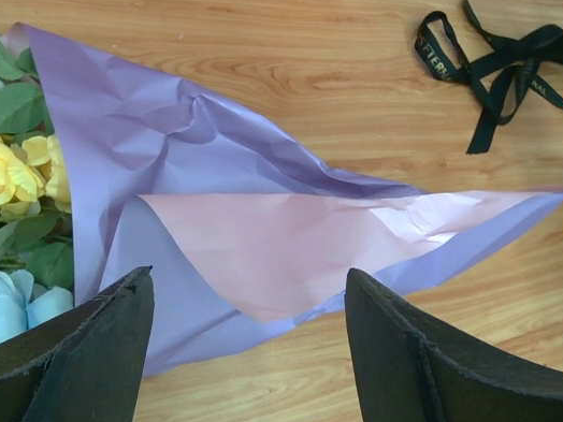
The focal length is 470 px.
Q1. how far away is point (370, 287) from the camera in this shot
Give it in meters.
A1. ~0.126 meters

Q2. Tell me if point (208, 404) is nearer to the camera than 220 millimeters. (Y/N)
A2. N

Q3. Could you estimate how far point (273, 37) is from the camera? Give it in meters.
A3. ~0.478 meters

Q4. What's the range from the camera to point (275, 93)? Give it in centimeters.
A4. ~45.7 centimeters

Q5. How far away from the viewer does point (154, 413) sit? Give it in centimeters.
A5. ~32.6 centimeters

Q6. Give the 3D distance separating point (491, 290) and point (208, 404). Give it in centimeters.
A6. ~31.1 centimeters

